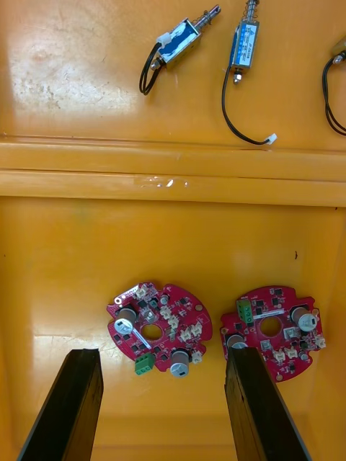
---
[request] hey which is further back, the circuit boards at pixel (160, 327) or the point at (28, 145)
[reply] the circuit boards at pixel (160, 327)
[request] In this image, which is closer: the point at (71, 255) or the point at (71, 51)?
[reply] the point at (71, 51)
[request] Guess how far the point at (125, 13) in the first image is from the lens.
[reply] around 19.9 centimeters
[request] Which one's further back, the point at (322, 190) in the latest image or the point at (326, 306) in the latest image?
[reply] the point at (326, 306) in the latest image
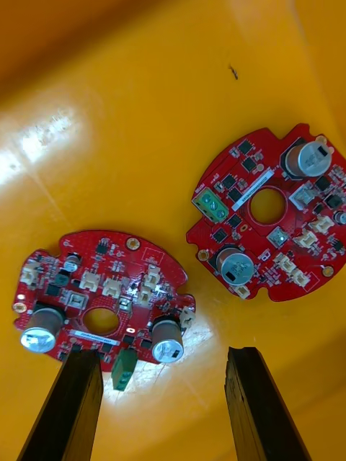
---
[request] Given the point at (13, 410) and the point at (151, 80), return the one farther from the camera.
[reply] the point at (13, 410)
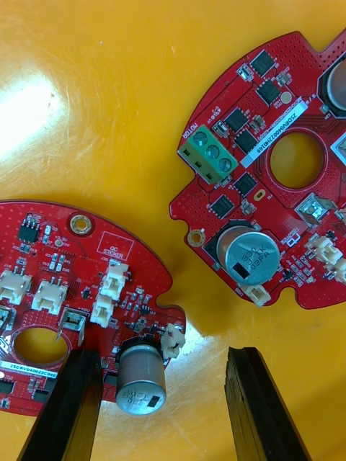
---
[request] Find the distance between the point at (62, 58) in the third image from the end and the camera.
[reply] around 20.4 centimeters
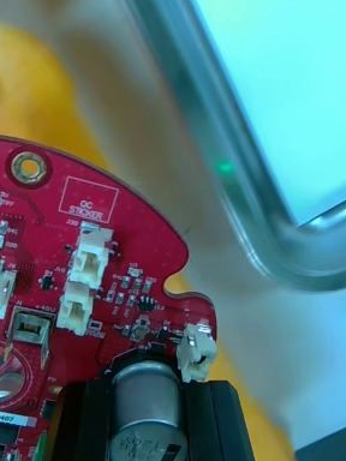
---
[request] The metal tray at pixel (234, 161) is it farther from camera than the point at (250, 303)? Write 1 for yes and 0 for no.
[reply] 0
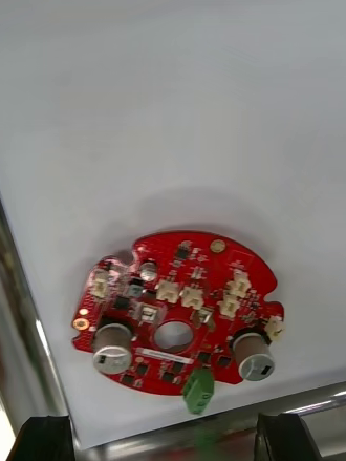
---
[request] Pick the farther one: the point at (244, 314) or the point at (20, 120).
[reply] the point at (244, 314)
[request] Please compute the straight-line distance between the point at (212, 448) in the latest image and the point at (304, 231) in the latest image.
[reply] around 11.7 centimeters
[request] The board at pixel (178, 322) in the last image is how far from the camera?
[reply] around 18.3 centimeters
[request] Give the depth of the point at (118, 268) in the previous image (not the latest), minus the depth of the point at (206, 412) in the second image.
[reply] -8.4 centimeters
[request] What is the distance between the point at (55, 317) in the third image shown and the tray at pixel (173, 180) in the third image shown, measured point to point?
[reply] around 6.0 centimeters
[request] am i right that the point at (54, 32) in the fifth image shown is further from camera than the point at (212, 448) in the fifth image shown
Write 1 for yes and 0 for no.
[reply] 0
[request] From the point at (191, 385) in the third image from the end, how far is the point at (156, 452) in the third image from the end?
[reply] around 4.0 centimeters
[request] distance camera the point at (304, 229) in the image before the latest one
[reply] around 22.7 centimeters
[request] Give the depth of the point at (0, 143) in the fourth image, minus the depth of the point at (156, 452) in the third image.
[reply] -4.2 centimeters
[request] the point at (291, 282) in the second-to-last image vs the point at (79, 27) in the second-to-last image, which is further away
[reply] the point at (291, 282) in the second-to-last image
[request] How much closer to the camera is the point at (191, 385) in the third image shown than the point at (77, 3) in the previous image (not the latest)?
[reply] 5.4 centimeters
